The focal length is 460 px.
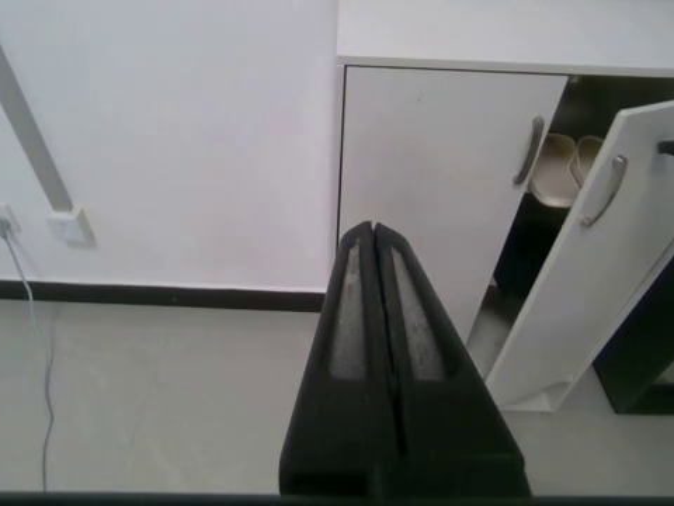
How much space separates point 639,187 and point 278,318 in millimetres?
822

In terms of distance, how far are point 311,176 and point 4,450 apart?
80.6cm

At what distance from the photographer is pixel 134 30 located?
69.7 centimetres

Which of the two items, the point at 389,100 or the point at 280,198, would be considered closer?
the point at 389,100

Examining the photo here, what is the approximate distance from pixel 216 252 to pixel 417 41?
0.682 metres

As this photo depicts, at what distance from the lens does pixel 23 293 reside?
1.123 meters

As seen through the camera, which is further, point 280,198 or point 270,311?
point 270,311

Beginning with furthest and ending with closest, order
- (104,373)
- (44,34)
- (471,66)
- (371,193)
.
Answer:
1. (104,373)
2. (44,34)
3. (371,193)
4. (471,66)

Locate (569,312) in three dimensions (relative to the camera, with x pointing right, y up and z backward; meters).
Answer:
(0.342, -0.088, -0.676)

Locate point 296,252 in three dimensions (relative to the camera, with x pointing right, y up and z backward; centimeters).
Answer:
(-8.9, 0.2, -102.2)

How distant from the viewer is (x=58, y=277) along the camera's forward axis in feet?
3.574

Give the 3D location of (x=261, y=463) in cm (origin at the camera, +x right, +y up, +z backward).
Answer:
(-14.7, -41.0, -89.4)

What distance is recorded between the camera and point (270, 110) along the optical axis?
0.783 m

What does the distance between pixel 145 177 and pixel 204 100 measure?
212mm

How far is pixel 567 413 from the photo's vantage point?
1.003 meters

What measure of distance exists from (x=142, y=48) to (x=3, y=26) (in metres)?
0.205

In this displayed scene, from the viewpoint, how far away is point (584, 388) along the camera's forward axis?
1039 mm

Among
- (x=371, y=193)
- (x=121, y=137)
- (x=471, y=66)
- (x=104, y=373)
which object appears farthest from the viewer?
(x=104, y=373)

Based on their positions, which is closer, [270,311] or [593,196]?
[593,196]

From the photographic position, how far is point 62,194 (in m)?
0.907

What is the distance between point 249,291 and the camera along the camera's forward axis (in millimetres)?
1105

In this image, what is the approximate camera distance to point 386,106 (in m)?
0.490

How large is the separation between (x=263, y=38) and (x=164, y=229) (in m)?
0.463
